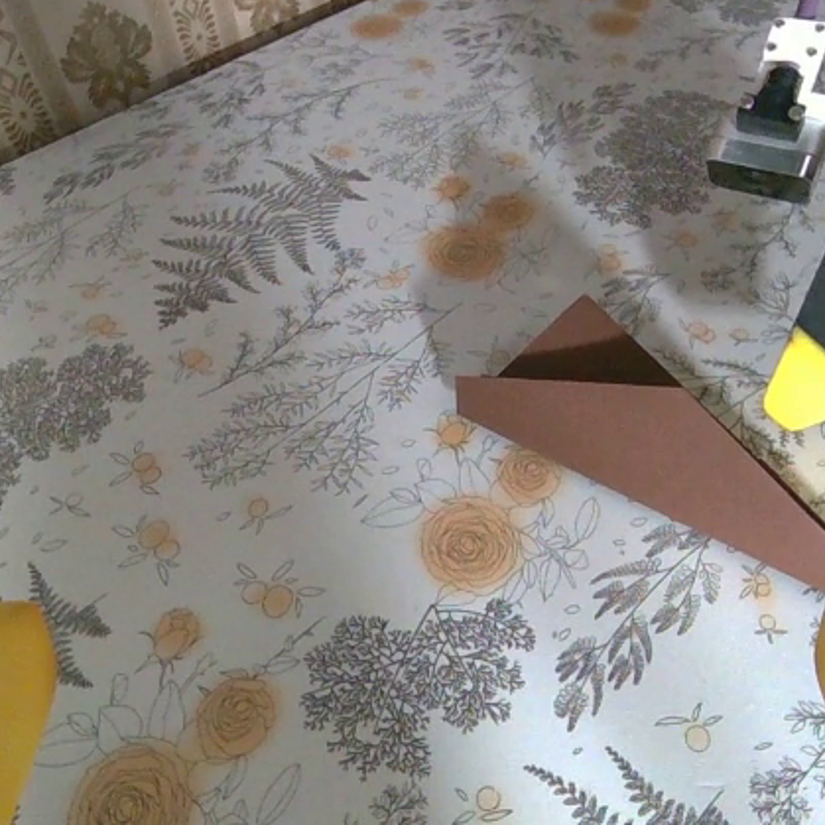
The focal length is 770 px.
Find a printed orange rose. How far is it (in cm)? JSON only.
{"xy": [138, 784], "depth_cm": 25.3}
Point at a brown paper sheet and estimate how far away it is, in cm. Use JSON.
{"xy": [583, 400], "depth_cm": 30.3}
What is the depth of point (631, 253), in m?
0.414
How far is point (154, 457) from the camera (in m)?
0.338
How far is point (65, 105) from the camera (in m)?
0.530
